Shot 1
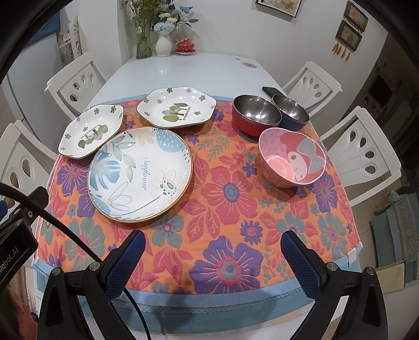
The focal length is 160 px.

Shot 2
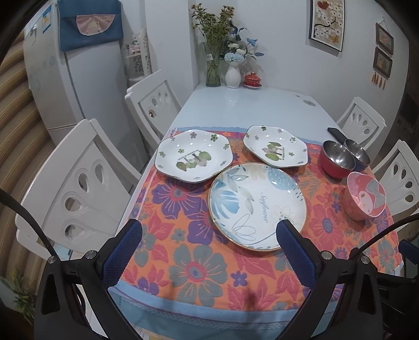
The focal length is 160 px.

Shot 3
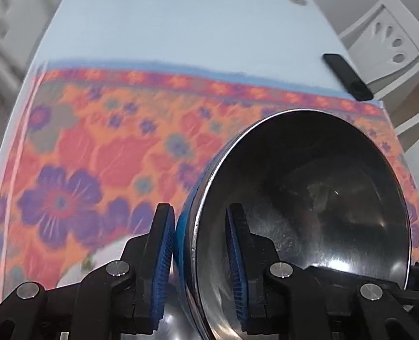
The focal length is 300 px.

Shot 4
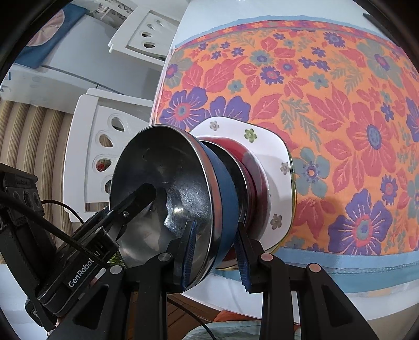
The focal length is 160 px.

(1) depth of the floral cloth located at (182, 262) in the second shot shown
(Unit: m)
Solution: about 0.242 m
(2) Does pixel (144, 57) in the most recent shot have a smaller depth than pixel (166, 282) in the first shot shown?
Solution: no
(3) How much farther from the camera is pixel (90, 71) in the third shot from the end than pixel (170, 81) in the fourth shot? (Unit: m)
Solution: 0.278 m
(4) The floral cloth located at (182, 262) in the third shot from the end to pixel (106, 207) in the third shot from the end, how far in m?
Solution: about 0.262 m
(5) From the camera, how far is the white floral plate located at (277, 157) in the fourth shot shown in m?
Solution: about 0.167 m
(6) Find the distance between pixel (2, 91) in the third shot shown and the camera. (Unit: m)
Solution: about 0.467 m
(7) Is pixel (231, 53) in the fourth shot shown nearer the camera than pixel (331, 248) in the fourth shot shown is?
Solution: no
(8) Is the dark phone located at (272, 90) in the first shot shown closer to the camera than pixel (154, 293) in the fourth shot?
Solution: no
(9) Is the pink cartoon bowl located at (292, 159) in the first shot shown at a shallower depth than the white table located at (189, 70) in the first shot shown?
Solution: yes
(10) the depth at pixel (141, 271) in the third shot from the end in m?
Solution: about 0.223 m
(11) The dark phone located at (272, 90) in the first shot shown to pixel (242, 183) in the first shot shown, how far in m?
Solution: about 0.479 m
